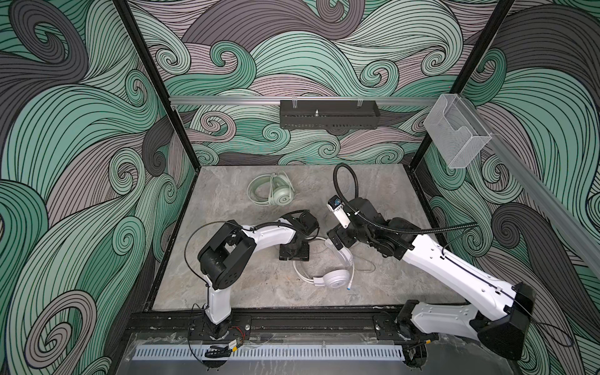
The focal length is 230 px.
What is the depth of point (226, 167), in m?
1.26
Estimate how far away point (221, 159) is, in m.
1.27
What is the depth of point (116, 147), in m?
0.72
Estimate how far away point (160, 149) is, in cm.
95.4
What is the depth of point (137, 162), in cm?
82.0
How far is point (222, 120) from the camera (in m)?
1.08
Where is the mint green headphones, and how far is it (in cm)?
(273, 189), 103.6 cm
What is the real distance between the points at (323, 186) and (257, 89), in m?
0.55
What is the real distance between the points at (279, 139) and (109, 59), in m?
0.70
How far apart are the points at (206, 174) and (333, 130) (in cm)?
70.6
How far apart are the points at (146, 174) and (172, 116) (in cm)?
31.0
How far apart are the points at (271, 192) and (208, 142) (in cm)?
44.9
